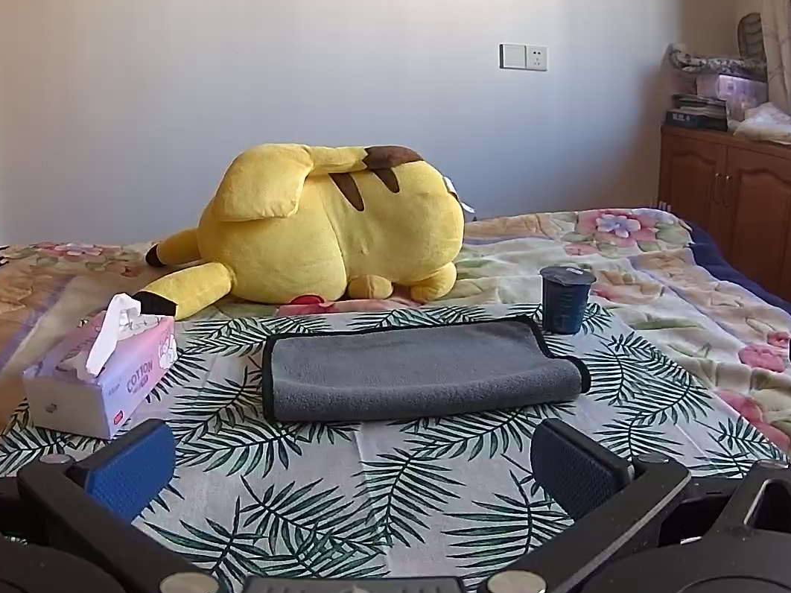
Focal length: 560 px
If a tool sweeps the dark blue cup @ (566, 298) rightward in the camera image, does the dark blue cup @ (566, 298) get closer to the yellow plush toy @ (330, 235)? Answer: No
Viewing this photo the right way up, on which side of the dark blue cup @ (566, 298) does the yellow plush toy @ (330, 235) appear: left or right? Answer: Left
